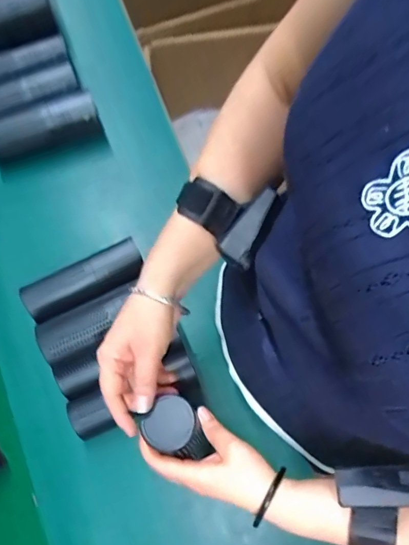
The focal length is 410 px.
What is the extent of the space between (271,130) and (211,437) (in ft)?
0.91

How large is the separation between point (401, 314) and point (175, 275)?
225 mm

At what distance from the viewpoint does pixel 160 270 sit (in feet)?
1.24

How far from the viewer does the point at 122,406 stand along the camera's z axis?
0.37 m

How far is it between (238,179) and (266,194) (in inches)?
1.46

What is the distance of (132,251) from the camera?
0.57 metres

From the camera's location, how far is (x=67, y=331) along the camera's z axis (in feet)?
1.56

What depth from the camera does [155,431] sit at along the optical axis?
0.36 metres

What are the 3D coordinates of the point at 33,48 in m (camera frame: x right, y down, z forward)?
(-0.256, -0.315, 0.722)

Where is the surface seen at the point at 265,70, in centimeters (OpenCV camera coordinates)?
(4.8, -15.0, 38.0)

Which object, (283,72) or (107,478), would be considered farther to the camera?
(107,478)

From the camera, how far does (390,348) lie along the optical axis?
0.628 ft

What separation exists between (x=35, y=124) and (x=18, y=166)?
67 mm

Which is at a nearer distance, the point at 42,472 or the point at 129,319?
the point at 129,319

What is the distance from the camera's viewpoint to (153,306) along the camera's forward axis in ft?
1.23

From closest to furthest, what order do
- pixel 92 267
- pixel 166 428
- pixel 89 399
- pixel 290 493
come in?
pixel 290 493
pixel 166 428
pixel 89 399
pixel 92 267

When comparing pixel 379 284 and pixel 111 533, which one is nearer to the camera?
pixel 379 284

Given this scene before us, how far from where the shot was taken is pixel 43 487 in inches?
23.10

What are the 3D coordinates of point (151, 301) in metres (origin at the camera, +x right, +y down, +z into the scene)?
(-0.048, 0.030, 0.375)

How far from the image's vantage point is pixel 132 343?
1.203 ft

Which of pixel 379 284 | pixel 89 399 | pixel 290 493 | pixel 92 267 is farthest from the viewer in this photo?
pixel 92 267

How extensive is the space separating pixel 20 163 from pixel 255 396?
50.7cm

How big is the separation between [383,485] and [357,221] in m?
0.20
